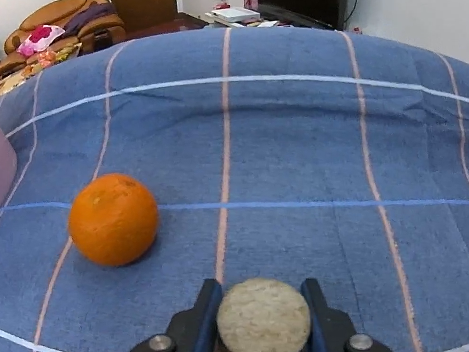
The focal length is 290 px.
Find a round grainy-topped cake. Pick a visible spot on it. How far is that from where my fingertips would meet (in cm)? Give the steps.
Where the fingertips would meet: pixel (259, 290), depth ≈ 13.1 cm
Round grainy-topped cake: pixel (264, 317), depth ≈ 9.3 cm
Ahead = object depth - fingertip depth = 9.3 - 13.1 = -3.8 cm
Right of the fingertips ≈ 0.2 cm
Down from the fingertips ≈ -0.1 cm
Distance = sqrt(ahead^2 + right^2 + down^2) = sqrt((-3.8)^2 + 0.2^2 + (-0.1)^2) = 3.8 cm
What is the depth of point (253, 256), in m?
0.140
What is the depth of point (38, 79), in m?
0.187
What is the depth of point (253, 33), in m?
0.184
